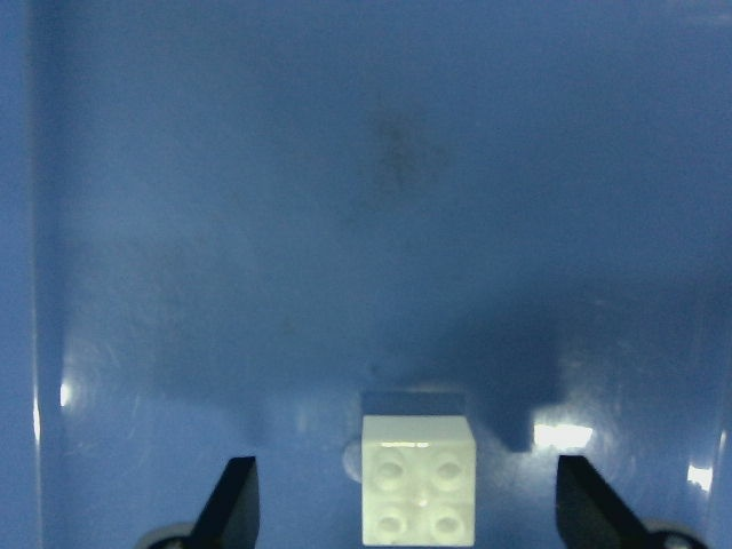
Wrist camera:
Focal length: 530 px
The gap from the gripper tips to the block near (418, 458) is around 11 mm.
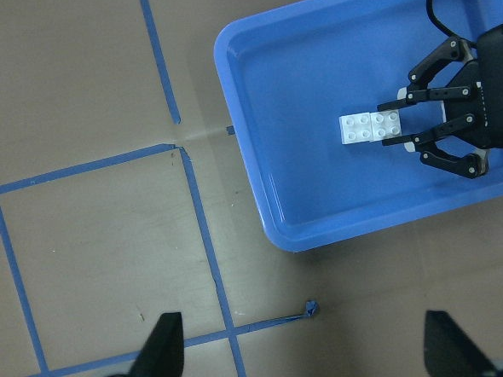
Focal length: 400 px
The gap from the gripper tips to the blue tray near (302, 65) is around 356 mm.
